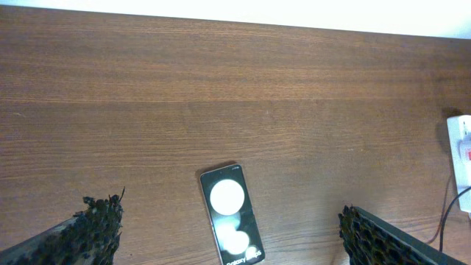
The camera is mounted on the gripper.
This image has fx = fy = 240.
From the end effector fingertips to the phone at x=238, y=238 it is 12.7 in.
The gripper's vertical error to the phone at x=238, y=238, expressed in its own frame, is 9.9 in down.
